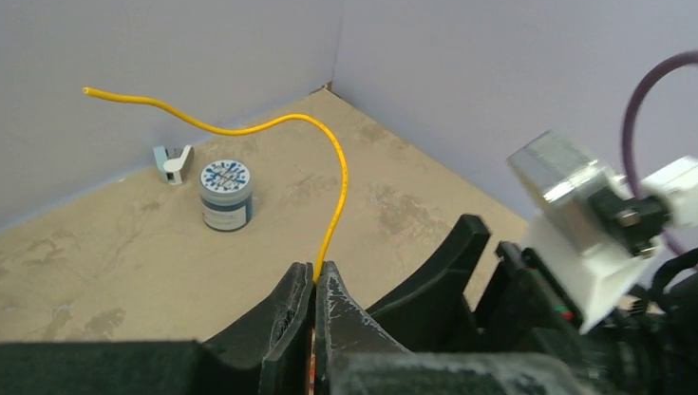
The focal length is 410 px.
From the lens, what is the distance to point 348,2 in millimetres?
715

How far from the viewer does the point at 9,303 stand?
41.1 centimetres

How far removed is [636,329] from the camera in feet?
0.67

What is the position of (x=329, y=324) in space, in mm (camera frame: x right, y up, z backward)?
(-4, -27, -86)

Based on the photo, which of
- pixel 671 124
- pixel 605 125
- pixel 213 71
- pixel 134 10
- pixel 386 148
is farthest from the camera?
pixel 386 148

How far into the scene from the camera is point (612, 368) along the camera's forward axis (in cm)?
19.0

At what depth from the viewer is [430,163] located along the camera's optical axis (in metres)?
0.69

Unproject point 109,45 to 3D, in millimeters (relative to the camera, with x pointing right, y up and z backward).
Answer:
(-270, 172, -450)

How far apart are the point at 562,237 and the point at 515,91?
461 millimetres

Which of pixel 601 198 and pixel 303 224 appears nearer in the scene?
pixel 601 198

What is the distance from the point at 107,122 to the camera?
501mm

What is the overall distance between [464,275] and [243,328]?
0.17 metres

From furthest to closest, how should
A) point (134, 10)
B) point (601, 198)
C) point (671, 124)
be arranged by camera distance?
point (671, 124)
point (134, 10)
point (601, 198)

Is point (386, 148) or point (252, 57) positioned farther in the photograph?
point (386, 148)

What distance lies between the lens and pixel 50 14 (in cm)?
39.1

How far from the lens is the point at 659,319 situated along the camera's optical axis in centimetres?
20.3

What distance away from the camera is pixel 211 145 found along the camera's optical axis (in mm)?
628

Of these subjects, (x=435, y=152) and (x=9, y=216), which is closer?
(x=9, y=216)

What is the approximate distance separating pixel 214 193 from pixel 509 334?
371 mm

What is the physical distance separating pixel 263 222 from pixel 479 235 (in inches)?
14.79

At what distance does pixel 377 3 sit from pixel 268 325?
68.9 centimetres

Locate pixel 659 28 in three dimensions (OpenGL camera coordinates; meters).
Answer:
(0.338, 0.185, -0.453)

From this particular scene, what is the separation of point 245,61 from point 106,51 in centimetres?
20.7
